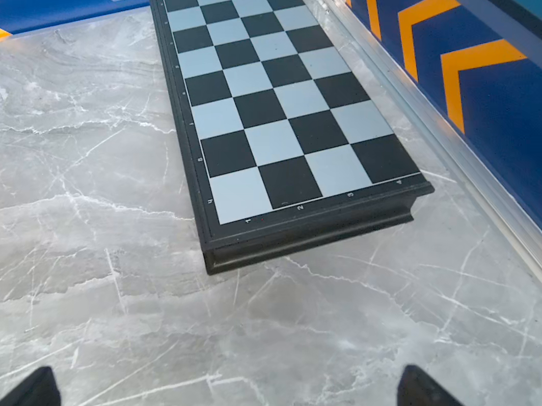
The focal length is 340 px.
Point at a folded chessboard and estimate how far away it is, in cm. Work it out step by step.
Position in the image: (276, 104)
Edges: (177, 132), (365, 92)
Span in pixels = sqrt((365 - 177)**2 + (132 - 92)**2) = 192 px
Real span ~ 15.5 cm
Distance = focal length * real span / span in pixels = 340 * 15.5 / 192 = 27.4 cm
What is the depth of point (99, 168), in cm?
30.3
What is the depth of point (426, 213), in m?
0.258
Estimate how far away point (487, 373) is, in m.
0.201
